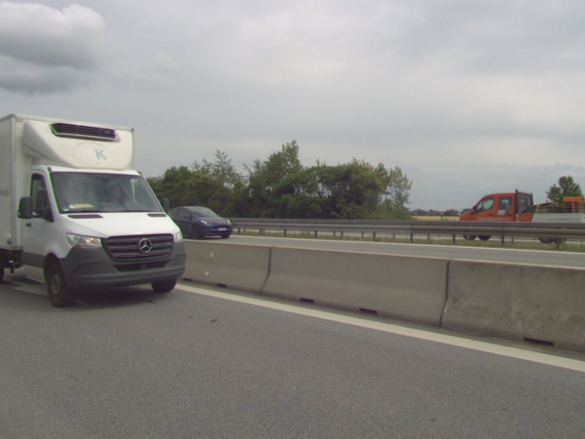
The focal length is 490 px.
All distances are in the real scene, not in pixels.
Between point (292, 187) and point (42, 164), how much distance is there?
5951 cm

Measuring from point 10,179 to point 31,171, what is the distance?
0.52 meters

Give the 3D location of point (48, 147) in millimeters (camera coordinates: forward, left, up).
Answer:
(10518, 5079, 1478)

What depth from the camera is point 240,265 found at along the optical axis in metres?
9.16

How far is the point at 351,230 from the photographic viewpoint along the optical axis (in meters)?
22.6

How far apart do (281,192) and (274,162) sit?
4.48 meters

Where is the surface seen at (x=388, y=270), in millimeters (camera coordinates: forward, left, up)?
(6736, -1356, -688)

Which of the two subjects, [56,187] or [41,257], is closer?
[41,257]

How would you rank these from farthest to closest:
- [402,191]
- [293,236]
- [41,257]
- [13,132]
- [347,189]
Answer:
[402,191] > [347,189] > [293,236] > [13,132] > [41,257]

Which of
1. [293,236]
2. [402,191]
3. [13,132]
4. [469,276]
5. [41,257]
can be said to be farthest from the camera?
[402,191]

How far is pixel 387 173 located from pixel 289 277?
5769cm

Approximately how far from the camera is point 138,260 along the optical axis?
30.9 ft

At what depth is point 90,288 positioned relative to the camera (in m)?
9.50

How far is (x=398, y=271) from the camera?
6592mm

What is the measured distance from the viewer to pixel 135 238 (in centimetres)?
980

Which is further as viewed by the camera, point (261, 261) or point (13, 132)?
point (13, 132)

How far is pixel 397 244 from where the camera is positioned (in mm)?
20289

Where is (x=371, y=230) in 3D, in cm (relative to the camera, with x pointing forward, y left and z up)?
(2176, -361, -50)

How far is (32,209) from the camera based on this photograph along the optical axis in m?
9.02

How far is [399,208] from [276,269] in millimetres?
60591

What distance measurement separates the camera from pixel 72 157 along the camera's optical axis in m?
10.3

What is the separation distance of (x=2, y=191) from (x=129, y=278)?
3.00 meters

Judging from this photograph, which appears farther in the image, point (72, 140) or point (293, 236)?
point (293, 236)
